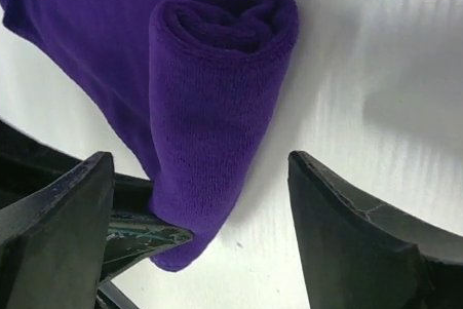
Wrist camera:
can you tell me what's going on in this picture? a soft purple piece of fabric, partly rolled or folded over, is lying on a pale surface. dark gripper fingers come in from the left and right, and the one on the left is right up against the fabric.
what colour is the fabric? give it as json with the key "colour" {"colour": "purple"}
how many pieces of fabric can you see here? there's one piece of fabric.
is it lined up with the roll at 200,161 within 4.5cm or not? yes
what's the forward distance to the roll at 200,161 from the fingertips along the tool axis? 1.6cm forward.
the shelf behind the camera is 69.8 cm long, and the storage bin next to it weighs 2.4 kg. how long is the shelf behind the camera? the shelf is 69.8 cm long.
